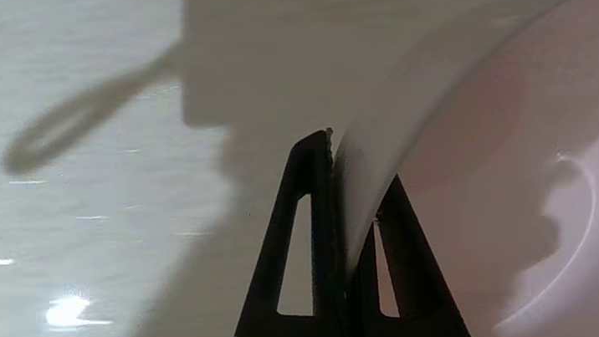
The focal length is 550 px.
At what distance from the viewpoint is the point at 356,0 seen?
0.788 ft

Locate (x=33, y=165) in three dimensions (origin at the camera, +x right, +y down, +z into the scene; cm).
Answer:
(-10.8, -0.1, 21.6)

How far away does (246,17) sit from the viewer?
0.230m

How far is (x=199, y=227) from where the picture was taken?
23.7 centimetres

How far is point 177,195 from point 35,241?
6.1 cm

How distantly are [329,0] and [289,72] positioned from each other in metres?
0.035

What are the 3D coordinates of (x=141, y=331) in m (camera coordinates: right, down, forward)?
(-0.069, 0.072, 0.236)

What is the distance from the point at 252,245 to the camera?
24.4 centimetres

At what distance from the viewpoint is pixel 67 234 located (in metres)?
0.222

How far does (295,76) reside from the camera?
239mm

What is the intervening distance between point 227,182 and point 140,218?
40 millimetres

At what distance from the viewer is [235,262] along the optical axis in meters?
0.243

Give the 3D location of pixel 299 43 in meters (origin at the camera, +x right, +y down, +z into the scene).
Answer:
(0.000, -0.054, 0.237)

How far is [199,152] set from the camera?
0.233 metres

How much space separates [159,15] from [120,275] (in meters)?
0.111

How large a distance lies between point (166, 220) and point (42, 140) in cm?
6.0

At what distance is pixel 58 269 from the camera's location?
0.223 metres

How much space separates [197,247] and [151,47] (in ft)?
0.287
